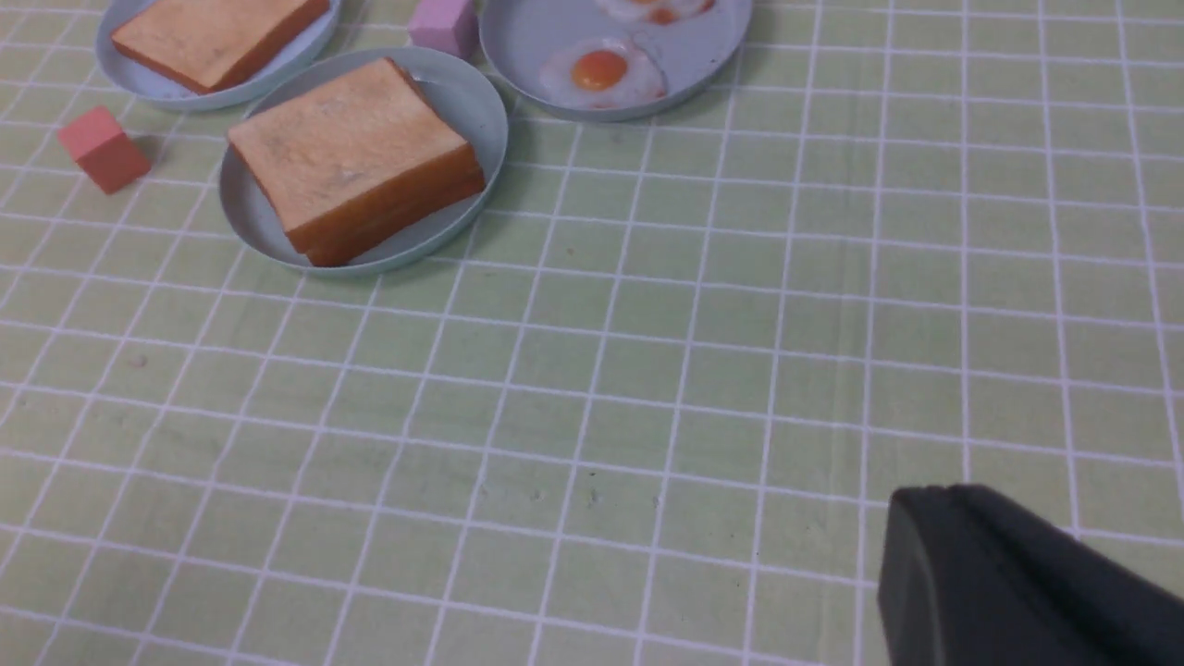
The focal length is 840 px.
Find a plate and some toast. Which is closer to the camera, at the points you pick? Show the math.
Plate: at (458, 89), depth ≈ 57.3 cm
Toast: at (351, 151), depth ≈ 50.3 cm
Depths: 50.3 < 57.3
Closer: toast
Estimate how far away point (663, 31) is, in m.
0.586
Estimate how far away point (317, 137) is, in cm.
51.4
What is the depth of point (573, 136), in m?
0.550
